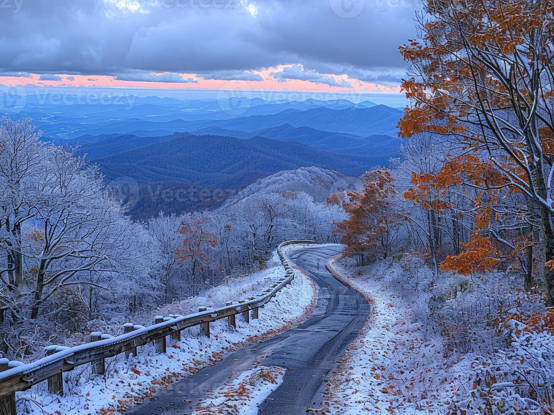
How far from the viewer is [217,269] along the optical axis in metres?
71.7

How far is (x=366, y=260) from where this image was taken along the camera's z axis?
36.6 meters

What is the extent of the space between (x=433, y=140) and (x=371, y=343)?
47.9ft

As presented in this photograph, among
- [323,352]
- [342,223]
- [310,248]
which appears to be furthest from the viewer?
[310,248]

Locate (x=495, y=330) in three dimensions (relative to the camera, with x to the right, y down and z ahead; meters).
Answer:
(4.14, 2.34, 8.27)

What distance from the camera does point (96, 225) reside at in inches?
742

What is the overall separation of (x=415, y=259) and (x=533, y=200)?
18.5m

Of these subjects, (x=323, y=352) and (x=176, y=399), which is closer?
(x=176, y=399)

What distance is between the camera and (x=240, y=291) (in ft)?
70.3

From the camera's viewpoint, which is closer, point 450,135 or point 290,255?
point 450,135

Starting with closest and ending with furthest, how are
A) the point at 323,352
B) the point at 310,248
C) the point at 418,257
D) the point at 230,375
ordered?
1. the point at 230,375
2. the point at 323,352
3. the point at 418,257
4. the point at 310,248

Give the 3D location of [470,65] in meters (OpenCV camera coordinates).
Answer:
(3.09, -2.26, 6.96)

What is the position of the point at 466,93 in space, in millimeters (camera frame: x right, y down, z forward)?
(3545, -2136, 8186)

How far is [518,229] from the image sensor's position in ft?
66.9

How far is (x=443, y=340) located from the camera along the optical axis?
980 cm

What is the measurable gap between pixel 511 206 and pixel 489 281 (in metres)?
4.85

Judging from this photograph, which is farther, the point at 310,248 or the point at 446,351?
the point at 310,248

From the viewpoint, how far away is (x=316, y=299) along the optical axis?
21.6m

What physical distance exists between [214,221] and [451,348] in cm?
6634

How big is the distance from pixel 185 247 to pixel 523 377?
193 feet

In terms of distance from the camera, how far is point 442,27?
25.5ft

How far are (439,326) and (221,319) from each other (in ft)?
20.1

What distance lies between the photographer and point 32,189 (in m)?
17.7
